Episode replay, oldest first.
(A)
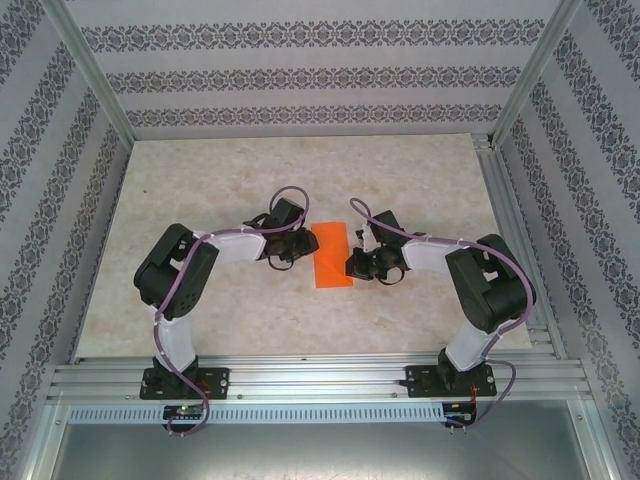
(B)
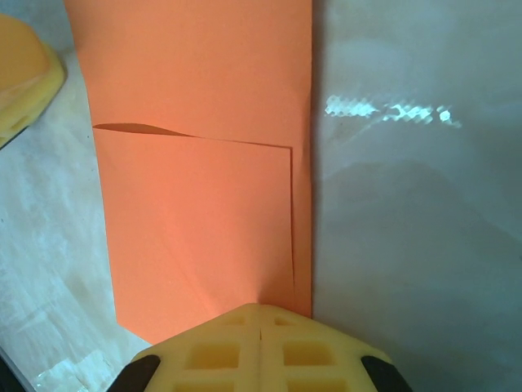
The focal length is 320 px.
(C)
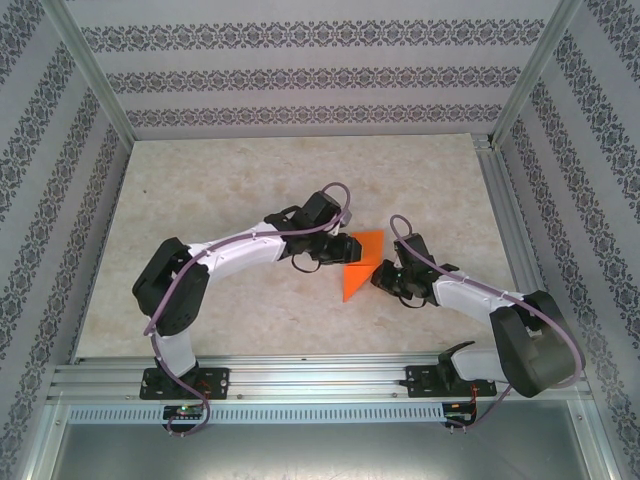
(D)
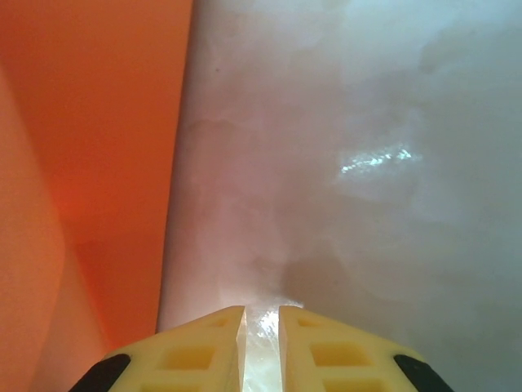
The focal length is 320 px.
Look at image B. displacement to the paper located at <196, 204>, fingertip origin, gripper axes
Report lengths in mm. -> The three-part move needed to put the fingertips on the paper located at <196, 204> is 20 mm to the left, 30 mm up and 15 mm forward.
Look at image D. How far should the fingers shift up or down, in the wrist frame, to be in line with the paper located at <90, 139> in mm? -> For the arm to point straight at the paper located at <90, 139>, its up/down shift in the gripper's own frame is 42 mm up.
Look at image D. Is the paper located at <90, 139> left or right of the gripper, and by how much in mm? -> The lateral move that lines the hand up with the paper located at <90, 139> is 61 mm to the left.
